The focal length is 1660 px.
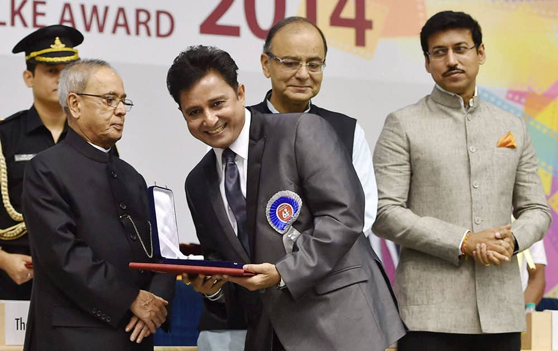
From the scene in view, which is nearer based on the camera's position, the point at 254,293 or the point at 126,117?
the point at 254,293

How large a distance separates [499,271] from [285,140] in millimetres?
1630

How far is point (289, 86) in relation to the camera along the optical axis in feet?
20.2

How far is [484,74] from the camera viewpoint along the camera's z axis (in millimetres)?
9347

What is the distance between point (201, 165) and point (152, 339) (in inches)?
30.7

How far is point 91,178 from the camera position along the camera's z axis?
5.30 m

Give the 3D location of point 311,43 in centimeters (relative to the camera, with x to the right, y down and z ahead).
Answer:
(12, -49, 619)

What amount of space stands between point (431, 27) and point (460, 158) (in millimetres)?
603

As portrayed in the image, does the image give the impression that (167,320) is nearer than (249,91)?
Yes

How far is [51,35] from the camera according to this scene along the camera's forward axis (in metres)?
6.93

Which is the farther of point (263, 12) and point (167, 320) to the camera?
point (263, 12)

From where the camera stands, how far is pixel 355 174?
15.5ft

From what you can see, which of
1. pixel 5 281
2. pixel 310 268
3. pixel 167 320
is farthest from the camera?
pixel 5 281

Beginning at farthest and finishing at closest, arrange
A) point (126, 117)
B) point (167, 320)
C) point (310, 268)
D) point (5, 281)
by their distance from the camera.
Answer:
1. point (126, 117)
2. point (5, 281)
3. point (167, 320)
4. point (310, 268)

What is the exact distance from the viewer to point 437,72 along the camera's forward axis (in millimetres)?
6330

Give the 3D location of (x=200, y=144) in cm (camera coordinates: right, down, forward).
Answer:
(-40, -16, 848)

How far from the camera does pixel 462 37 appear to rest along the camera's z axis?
6.31 meters

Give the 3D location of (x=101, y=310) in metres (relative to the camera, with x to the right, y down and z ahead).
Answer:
(-0.54, 0.41, 5.00)

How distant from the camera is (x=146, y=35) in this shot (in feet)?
27.4

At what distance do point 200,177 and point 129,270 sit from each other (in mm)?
520

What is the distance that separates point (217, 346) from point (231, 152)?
1.05 m

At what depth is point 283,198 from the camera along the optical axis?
4533 millimetres

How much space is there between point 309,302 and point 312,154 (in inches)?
16.1
